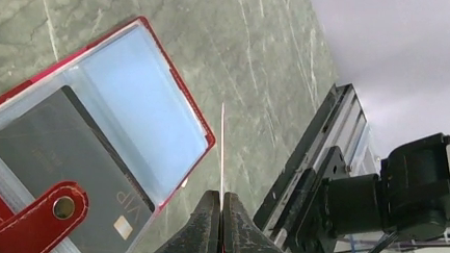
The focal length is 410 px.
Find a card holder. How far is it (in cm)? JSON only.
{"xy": [144, 92], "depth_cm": 24.7}
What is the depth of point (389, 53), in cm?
63.3
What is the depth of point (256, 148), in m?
0.374
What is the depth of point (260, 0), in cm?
44.9
